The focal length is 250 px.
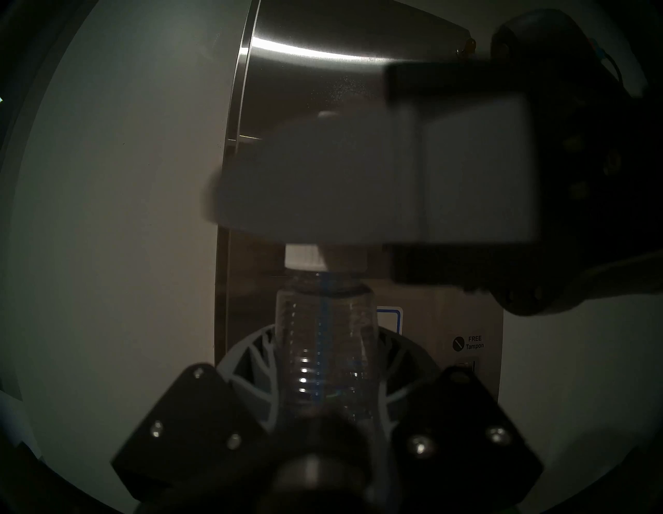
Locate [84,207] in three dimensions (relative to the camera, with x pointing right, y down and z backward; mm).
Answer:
(-242, -50, -204)

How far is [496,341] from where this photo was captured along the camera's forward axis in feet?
0.903

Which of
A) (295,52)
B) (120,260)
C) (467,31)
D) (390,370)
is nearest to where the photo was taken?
(390,370)

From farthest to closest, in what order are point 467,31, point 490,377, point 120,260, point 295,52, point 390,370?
point 467,31 > point 490,377 > point 295,52 > point 120,260 > point 390,370

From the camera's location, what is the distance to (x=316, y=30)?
0.800 feet

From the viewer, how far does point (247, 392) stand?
3.03 inches

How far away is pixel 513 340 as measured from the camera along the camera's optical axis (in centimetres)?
35.2

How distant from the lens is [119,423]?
0.193 meters

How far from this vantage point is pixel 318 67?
0.792 feet

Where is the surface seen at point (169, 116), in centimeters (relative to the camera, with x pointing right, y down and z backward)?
(-16.4, -14.5, -22.8)

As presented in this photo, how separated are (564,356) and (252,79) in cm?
64.1

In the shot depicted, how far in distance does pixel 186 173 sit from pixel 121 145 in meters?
0.082

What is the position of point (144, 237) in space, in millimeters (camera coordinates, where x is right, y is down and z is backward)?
(-171, -19, -213)

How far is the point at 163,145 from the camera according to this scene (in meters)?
0.224

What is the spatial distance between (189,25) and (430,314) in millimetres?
435

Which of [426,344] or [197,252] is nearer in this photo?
[197,252]

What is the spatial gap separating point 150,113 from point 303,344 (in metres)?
0.285

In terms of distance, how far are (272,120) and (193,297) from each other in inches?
7.06

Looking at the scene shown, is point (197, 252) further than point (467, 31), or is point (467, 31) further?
point (467, 31)

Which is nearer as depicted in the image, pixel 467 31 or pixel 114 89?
pixel 114 89

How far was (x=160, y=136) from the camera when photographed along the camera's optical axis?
8.86 inches

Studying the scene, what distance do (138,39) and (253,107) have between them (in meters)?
0.200

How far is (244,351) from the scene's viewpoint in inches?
3.75
